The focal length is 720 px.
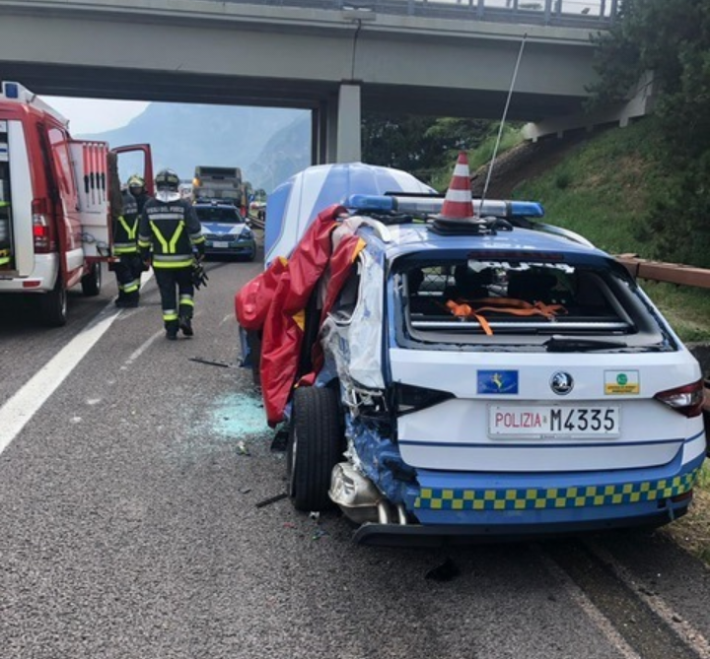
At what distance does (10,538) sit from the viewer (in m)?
3.50

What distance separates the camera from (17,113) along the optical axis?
25.2ft

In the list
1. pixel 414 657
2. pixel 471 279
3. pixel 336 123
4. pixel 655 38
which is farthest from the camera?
pixel 336 123

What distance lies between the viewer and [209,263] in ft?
59.9

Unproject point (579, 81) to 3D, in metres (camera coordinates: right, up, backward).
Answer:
(6.66, 7.37, -21.48)

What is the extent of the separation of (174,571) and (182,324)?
5264 millimetres

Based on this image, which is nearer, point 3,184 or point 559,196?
point 3,184

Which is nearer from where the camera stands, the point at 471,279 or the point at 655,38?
the point at 471,279

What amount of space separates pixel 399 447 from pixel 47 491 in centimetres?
225

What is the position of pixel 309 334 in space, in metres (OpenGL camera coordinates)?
(-0.29, -0.03, -4.58)

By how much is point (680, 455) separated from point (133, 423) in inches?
146

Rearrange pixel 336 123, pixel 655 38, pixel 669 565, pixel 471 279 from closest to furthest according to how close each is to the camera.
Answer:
pixel 669 565 → pixel 471 279 → pixel 655 38 → pixel 336 123

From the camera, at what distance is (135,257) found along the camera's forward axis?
35.1ft

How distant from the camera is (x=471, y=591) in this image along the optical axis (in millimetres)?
3133

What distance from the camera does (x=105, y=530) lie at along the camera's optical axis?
11.8ft

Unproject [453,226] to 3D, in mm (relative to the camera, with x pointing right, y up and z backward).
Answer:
(496, 524, -3664)

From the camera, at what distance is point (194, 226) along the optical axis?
8156 mm

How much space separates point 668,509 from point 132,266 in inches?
351

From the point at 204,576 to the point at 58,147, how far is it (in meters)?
7.27

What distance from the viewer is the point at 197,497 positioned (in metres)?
4.03

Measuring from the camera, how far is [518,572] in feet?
10.8

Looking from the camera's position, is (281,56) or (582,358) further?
(281,56)

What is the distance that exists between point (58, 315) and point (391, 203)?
5.67 m
